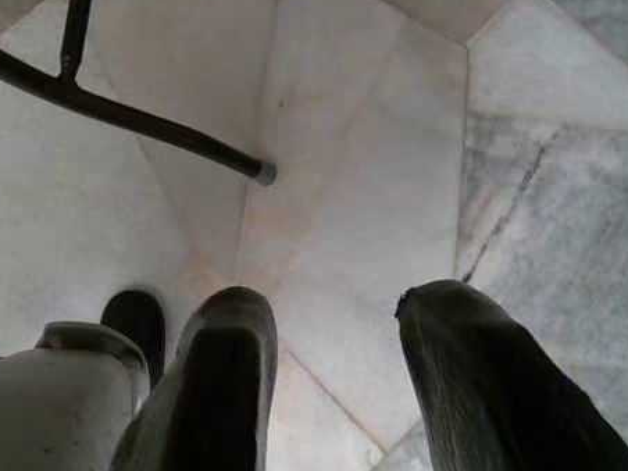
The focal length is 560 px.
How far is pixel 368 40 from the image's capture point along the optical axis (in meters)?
0.66

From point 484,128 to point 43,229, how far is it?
517 millimetres

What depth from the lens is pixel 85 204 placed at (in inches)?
23.72

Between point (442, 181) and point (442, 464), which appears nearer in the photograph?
point (442, 464)

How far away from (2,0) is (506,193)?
24.05 inches

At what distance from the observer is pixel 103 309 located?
60.3 centimetres

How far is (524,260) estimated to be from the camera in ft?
2.25

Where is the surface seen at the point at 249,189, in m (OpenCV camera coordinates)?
(-0.074, -0.052, 0.634)

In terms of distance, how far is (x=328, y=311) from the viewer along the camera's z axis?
25.50 inches

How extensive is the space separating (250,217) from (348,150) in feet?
0.45

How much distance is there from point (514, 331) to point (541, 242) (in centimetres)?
65.7

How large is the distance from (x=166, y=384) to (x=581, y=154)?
725mm

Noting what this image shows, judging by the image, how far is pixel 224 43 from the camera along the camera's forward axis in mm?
631

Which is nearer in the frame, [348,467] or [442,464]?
[442,464]

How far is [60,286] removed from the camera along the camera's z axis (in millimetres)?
597

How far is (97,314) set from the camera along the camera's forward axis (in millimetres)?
603

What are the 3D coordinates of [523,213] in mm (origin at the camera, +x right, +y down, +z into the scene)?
(246, -26, 687)

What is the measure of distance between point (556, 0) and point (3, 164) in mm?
668

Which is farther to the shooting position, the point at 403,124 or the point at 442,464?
the point at 403,124

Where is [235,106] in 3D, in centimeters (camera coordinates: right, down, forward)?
(-8.9, -14.6, 63.2)

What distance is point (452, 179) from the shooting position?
26.53 inches
